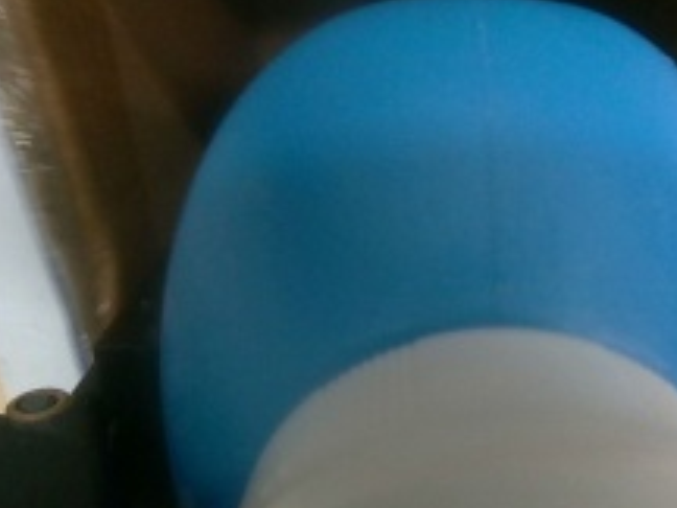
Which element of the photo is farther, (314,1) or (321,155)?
(314,1)

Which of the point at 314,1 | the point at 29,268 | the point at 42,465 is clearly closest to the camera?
the point at 42,465

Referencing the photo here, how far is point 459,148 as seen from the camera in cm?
7.9

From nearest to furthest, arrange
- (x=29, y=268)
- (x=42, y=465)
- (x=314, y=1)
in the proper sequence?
(x=42, y=465) → (x=314, y=1) → (x=29, y=268)

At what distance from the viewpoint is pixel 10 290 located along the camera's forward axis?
27.4 cm

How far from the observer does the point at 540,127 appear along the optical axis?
0.260 ft

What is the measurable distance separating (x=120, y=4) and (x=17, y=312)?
21.0 centimetres

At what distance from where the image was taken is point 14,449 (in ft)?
0.252

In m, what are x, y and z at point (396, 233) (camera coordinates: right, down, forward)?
(0.007, -0.002, 0.078)

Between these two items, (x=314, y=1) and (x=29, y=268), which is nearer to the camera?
(x=314, y=1)

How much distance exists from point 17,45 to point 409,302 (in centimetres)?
5.1

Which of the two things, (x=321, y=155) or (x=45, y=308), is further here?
(x=45, y=308)

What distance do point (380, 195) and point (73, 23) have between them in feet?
0.144

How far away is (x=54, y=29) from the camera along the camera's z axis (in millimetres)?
79

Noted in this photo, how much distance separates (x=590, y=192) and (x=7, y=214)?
0.793 ft

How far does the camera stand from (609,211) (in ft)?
0.256

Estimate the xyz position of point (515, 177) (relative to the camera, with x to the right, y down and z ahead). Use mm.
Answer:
(20, -9, 78)

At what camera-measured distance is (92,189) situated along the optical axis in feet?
0.277

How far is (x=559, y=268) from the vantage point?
77 mm

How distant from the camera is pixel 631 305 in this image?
77 millimetres

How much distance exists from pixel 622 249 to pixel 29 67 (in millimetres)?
69

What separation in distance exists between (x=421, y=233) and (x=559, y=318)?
1.8 cm

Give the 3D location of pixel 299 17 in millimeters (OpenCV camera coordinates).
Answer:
(-13, -79, 226)
